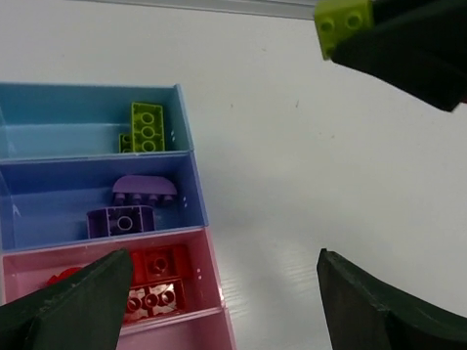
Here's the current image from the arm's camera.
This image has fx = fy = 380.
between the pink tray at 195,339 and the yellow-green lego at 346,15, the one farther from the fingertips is the pink tray.
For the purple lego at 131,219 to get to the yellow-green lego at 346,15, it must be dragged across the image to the right.
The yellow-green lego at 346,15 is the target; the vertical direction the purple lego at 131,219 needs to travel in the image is up.
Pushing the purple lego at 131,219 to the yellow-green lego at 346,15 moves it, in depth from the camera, closer
